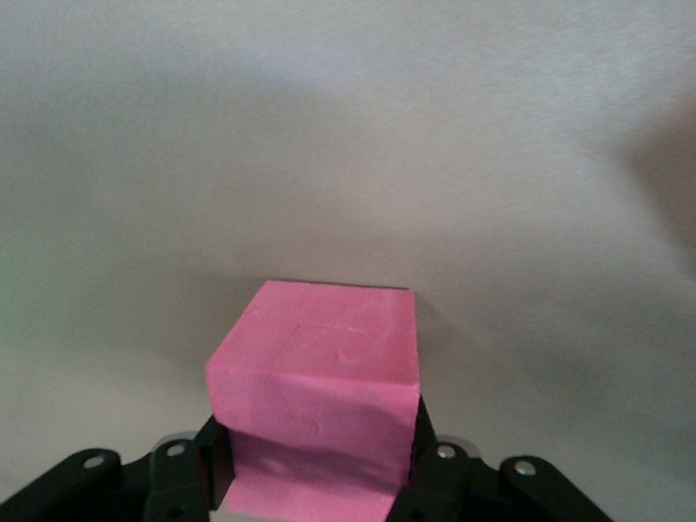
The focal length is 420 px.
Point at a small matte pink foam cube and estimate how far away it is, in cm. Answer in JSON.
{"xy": [312, 374], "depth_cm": 11.3}
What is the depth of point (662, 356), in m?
0.162
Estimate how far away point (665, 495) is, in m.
0.185
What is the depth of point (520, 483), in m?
0.100
